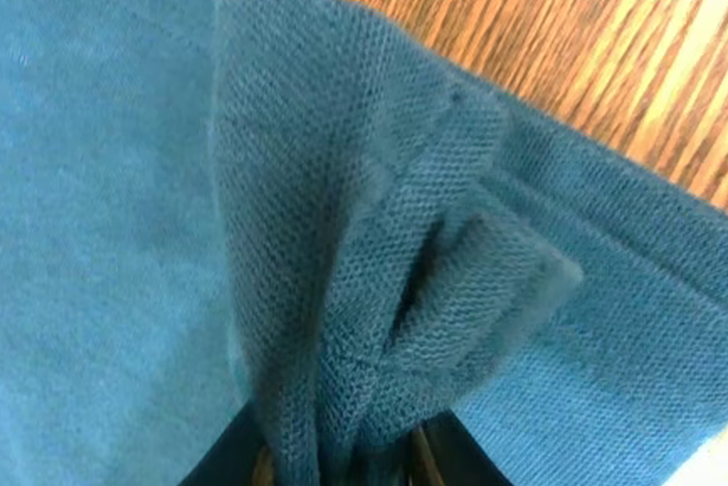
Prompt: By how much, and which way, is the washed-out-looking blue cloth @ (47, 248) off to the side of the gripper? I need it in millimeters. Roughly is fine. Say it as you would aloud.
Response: Eighty-one millimetres left.

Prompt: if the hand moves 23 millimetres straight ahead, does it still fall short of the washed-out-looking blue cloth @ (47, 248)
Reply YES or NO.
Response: YES.

